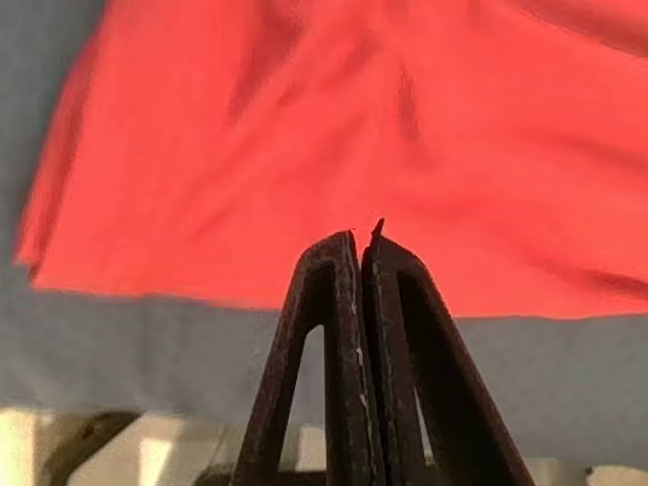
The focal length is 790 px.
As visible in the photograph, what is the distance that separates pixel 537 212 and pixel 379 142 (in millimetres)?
53

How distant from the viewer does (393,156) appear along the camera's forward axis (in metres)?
0.214

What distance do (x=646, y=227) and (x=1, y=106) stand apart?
0.595 feet

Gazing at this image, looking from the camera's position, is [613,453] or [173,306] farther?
[613,453]

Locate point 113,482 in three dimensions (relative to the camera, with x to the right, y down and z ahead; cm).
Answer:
(-14.8, 16.8, 53.3)

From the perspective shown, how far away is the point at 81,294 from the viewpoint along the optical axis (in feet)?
0.711

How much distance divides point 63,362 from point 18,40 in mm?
98

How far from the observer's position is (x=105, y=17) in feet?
0.609

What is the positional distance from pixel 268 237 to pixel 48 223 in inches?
2.31

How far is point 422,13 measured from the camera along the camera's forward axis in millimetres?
200

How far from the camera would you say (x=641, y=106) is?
221mm

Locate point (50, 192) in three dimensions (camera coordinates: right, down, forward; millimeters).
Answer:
(-68, -12, 192)

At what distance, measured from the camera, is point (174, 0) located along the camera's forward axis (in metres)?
0.189

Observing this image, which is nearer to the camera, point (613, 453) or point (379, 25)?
point (379, 25)

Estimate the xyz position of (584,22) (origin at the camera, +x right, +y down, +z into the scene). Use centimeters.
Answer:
(6.9, -5.9, 21.6)

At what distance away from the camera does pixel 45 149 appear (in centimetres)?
19.1

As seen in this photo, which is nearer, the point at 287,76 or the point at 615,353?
the point at 287,76

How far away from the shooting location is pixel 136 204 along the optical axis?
199 millimetres

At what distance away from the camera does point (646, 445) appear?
294 mm

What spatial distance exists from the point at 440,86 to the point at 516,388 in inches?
4.50

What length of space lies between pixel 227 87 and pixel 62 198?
0.050 meters
